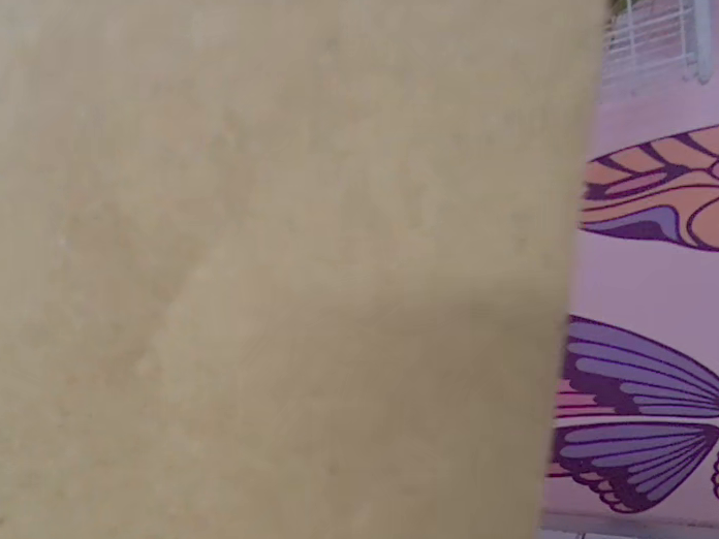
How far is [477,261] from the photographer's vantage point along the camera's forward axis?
0.079 m

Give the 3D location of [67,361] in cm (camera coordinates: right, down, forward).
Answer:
(-3.3, 0.9, 7.5)

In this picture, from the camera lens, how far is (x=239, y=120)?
7.1cm

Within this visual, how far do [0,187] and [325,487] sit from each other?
0.164 feet

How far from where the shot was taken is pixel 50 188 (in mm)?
70

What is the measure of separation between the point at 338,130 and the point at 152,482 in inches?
1.71

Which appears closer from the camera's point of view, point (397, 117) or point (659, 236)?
point (397, 117)

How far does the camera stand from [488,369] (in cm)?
8.3

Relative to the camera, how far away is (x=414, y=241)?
7.7 centimetres

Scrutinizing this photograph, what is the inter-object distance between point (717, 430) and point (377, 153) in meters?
0.522

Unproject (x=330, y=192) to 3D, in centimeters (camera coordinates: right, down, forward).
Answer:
(-0.4, -0.7, 7.5)

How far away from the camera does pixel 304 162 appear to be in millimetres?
73

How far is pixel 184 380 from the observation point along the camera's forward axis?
0.256 ft

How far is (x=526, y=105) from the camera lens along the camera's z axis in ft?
0.245

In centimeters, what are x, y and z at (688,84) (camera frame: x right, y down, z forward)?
(15.9, -8.5, 46.2)

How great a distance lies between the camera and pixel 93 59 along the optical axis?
0.067 meters

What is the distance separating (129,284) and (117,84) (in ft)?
0.064

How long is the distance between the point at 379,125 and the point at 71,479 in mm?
52

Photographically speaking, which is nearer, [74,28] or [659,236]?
[74,28]
